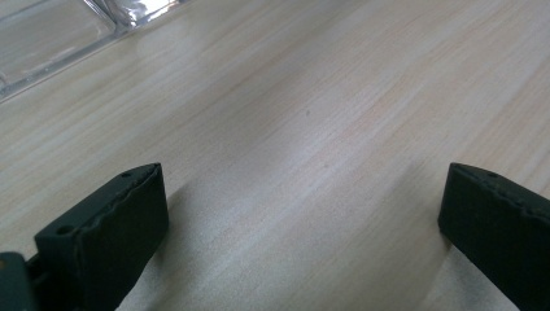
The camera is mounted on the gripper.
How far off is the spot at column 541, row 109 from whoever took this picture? roughly 11.7 centimeters
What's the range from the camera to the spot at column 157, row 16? roughly 14.1 centimeters
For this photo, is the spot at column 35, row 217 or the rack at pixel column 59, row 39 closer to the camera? the spot at column 35, row 217
